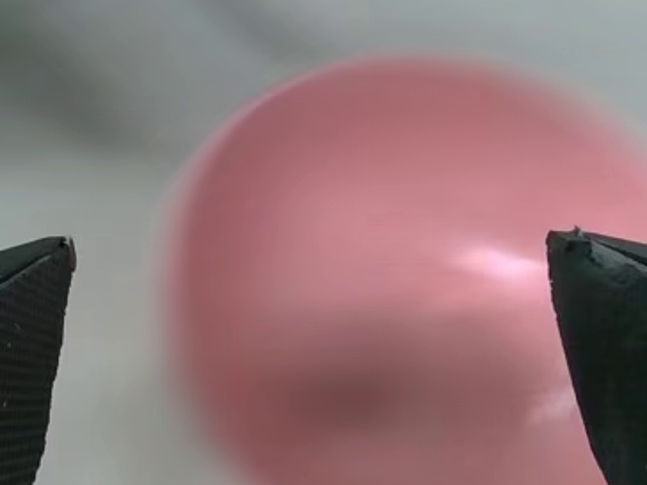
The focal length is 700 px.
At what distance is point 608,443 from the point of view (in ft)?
0.30

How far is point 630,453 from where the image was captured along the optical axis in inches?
3.36

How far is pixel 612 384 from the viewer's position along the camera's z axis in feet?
0.29

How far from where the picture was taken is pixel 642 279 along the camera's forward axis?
0.08 metres

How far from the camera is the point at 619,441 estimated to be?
8.8cm
